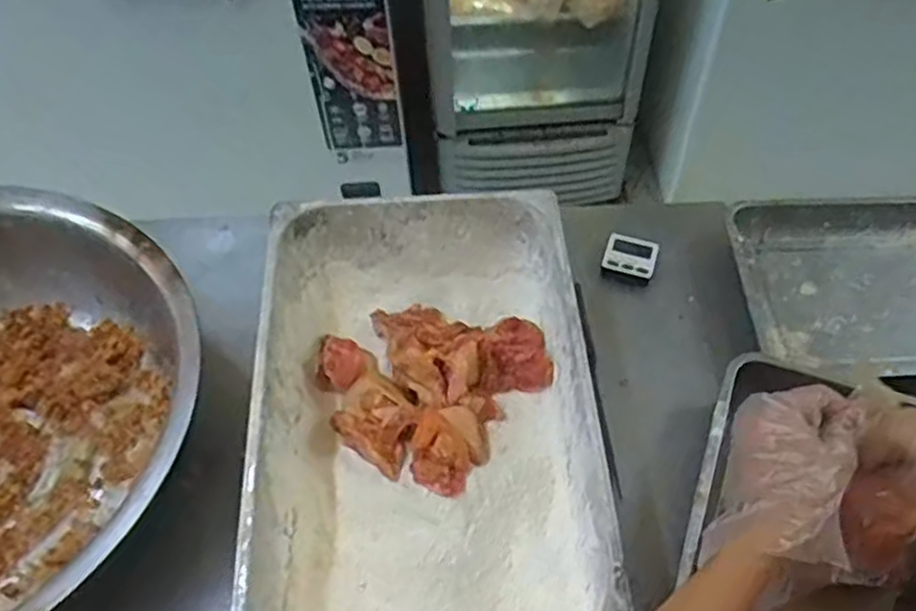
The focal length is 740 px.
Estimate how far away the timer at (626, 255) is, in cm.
101.0
